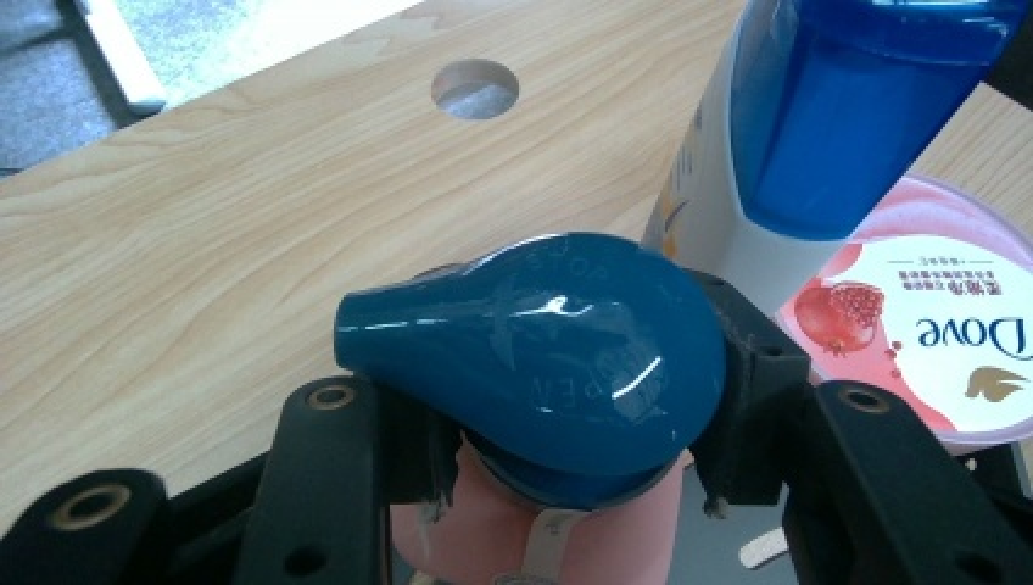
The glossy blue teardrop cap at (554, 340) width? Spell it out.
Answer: four centimetres
